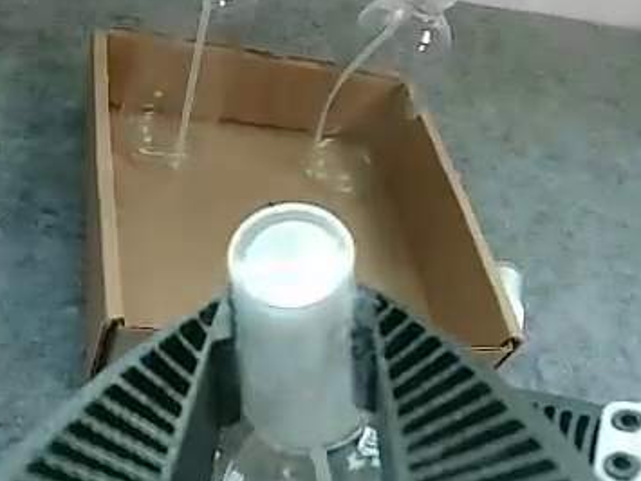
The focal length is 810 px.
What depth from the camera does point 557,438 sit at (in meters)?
0.10

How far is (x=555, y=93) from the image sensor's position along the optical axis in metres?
0.62

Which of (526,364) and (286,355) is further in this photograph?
(526,364)

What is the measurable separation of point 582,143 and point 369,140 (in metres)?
0.18

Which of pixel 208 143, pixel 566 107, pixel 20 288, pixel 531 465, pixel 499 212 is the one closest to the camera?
pixel 531 465

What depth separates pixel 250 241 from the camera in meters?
0.13

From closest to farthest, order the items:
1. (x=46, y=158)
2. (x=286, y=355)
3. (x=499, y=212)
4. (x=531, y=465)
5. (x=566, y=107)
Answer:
(x=531, y=465), (x=286, y=355), (x=46, y=158), (x=499, y=212), (x=566, y=107)

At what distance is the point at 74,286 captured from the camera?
367 millimetres

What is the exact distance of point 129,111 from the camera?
0.44 meters

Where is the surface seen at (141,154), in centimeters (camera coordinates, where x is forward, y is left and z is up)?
(43.6, 9.7, 4.6)

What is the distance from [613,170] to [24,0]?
15.99 inches

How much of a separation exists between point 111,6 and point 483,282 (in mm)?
291

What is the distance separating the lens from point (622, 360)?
17.97 inches

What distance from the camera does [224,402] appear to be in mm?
132

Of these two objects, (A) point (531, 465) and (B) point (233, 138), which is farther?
(B) point (233, 138)

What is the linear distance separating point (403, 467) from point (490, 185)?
44.4 cm

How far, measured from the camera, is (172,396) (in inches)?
4.39

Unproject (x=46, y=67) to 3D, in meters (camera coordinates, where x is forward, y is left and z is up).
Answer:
(0.450, 0.154, 0.097)

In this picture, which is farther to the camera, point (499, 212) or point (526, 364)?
point (499, 212)

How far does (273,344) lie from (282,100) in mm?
357

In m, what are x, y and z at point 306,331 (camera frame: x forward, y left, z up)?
(0.125, 0.002, -0.014)

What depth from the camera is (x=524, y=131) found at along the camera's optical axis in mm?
574
